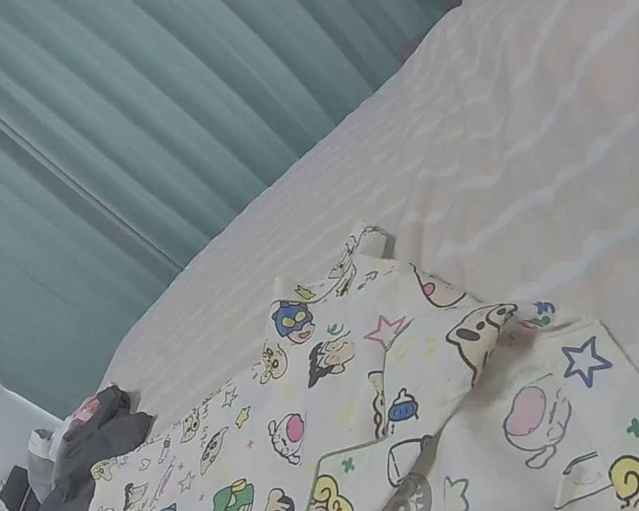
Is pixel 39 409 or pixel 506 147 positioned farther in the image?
pixel 39 409

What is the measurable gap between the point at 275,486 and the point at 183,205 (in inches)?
63.24

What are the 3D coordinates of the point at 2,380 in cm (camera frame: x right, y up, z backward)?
(-217.8, -67.7, -199.4)

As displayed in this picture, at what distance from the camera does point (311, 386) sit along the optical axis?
275 mm

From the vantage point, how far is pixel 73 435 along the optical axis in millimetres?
595

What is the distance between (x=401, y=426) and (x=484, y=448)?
0.05 meters

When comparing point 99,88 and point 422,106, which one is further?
point 99,88

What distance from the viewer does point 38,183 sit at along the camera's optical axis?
155.6 cm

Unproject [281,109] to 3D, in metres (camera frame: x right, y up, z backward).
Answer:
(-0.153, 0.597, -1.537)

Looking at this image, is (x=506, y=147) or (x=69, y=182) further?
(x=69, y=182)

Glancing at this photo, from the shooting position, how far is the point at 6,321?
1.82 meters

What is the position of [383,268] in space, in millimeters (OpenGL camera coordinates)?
(45, -9, -262)

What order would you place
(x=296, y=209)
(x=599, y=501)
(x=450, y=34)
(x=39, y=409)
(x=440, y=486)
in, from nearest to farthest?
(x=599, y=501) < (x=440, y=486) < (x=450, y=34) < (x=296, y=209) < (x=39, y=409)

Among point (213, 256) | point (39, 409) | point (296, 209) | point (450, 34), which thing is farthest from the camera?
point (39, 409)

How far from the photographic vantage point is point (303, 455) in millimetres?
228

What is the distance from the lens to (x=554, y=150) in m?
0.28

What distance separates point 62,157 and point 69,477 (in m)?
1.51

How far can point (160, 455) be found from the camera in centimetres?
40.8

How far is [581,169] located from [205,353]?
52.8cm

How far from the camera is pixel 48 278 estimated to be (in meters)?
1.76

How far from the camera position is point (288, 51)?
1.45 meters

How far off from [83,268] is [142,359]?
3.652 ft

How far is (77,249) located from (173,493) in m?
1.76
